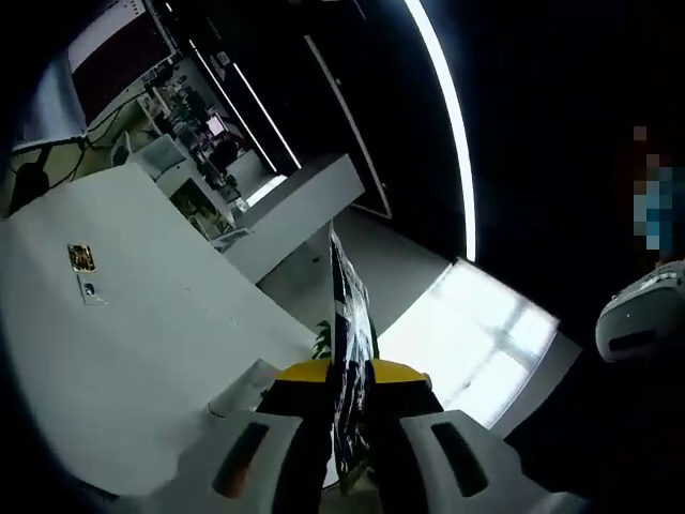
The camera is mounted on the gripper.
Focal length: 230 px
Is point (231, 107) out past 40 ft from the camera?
no
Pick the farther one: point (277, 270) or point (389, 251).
point (277, 270)
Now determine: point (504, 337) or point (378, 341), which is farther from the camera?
point (378, 341)
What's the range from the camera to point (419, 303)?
9.1 ft
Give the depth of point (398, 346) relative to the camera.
8.3 ft
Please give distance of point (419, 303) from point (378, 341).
2.3 ft
